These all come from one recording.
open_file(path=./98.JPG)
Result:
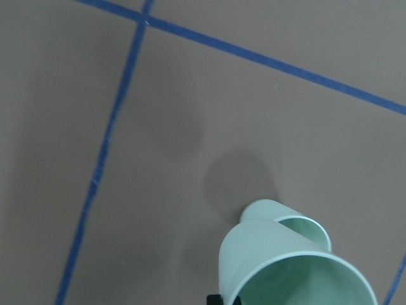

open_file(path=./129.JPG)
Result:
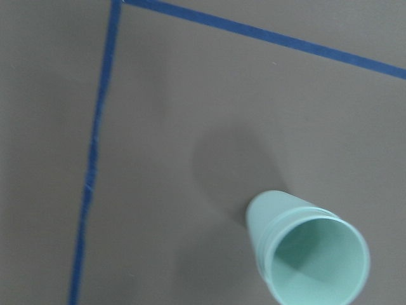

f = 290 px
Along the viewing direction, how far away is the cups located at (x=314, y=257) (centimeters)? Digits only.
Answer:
27.0
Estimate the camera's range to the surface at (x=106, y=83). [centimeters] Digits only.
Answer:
28.0
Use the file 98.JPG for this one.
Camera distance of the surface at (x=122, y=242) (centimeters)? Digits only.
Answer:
33.7
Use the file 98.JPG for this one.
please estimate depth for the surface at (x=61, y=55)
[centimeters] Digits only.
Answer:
30.2
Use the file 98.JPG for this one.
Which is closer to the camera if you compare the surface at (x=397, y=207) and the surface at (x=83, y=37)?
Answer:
surface at (x=83, y=37)
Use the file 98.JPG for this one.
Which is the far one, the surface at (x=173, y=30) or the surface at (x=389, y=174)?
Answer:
surface at (x=389, y=174)
